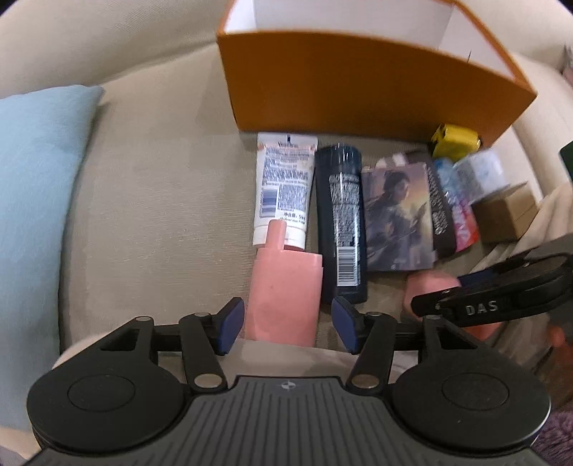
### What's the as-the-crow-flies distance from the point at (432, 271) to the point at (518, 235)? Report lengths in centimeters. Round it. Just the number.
11

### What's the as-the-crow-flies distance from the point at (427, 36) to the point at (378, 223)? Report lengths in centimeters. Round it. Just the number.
33

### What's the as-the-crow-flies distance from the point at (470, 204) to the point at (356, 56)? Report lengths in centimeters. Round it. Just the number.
20

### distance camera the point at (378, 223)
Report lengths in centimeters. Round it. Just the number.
22

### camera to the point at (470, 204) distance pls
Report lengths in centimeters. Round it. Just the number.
25

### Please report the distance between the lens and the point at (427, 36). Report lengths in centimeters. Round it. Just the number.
28

